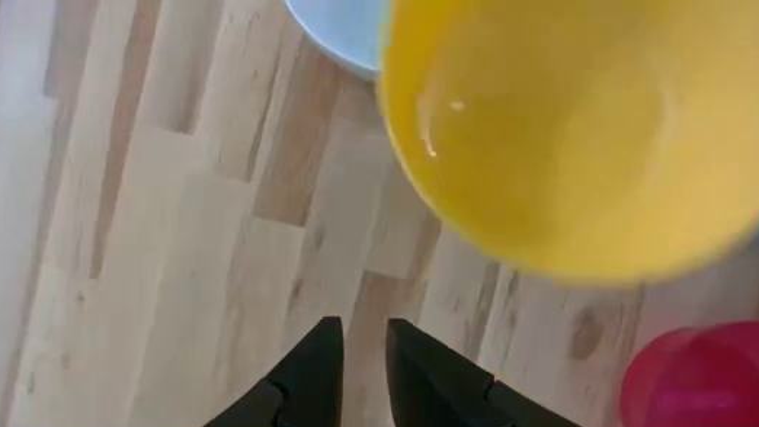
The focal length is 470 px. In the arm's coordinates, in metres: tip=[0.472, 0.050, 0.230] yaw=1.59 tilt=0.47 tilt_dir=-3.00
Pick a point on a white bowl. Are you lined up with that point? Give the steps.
White bowl: pixel (338, 29)
Spot straight below the gripper: (359, 330)
Error right in the picture ≈ -0.011 m
Error up in the picture ≈ 0.168 m
Picture right, in the arm's axes = (cos(yaw), sin(yaw)) = (cos(1.59), sin(1.59)) = (-0.019, 1.000)
Picture up, in the arm's axes = (-sin(yaw), cos(yaw)) = (-1.000, -0.019)
Move = error right * picture right + error up * picture up = -0.011 * (-0.019, 1.000) + 0.168 * (-1.000, -0.019) = (-0.168, -0.014) m
New position = tip + move = (0.472, 0.050) + (-0.168, -0.014) = (0.304, 0.036) m
Length of the move = sqrt((-0.168)^2 + (-0.014)^2) = 0.169 m
Lined up (within 0.02 m)? 0.169 >= 0.02, so no
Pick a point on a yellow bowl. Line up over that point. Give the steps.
Yellow bowl: pixel (583, 116)
Spot straight below the gripper: (359, 330)
Error right in the picture ≈ 0.075 m
Error up in the picture ≈ 0.075 m
Picture right, in the arm's axes = (cos(yaw), sin(yaw)) = (cos(1.59), sin(1.59)) = (-0.019, 1.000)
Picture up, in the arm's axes = (-sin(yaw), cos(yaw)) = (-1.000, -0.019)
Move = error right * picture right + error up * picture up = 0.075 * (-0.019, 1.000) + 0.075 * (-1.000, -0.019) = (-0.076, 0.074) m
New position = tip + move = (0.472, 0.050) + (-0.076, 0.074) = (0.396, 0.124) m
Length of the move = sqrt((-0.076)^2 + 0.074^2) = 0.106 m
Lined up already (within 0.02 m)? 0.106 >= 0.02, so no
